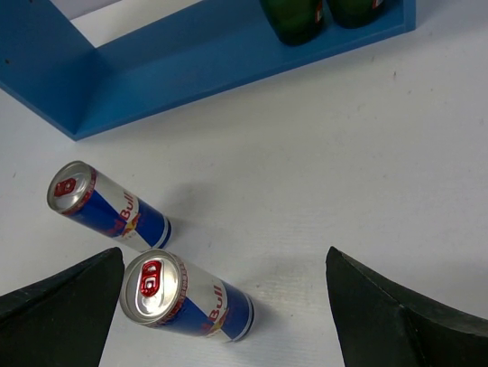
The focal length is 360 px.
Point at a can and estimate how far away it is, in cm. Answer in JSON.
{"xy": [82, 194], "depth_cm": 31.0}
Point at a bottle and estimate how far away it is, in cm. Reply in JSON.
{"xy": [297, 20], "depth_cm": 40.9}
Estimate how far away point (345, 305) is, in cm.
12.2
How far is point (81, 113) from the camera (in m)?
0.580
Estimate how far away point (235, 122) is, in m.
0.446
